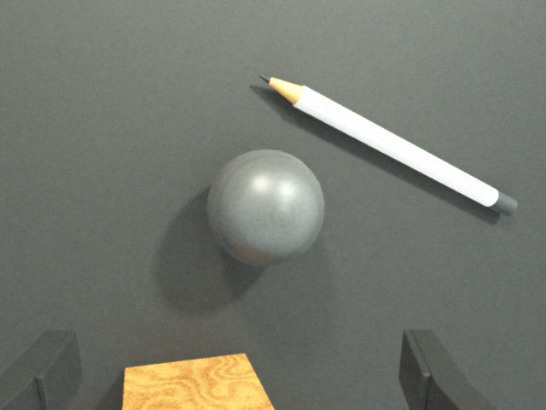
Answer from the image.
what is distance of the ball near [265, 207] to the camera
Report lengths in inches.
5.9
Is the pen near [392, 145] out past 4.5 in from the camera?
Yes.
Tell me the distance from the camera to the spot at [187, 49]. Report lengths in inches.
7.1
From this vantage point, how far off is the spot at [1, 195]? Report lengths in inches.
6.6
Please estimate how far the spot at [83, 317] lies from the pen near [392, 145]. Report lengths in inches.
5.6
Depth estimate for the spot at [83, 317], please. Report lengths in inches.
7.1
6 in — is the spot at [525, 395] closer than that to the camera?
No.
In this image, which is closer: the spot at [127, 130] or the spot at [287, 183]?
spot at [287, 183]
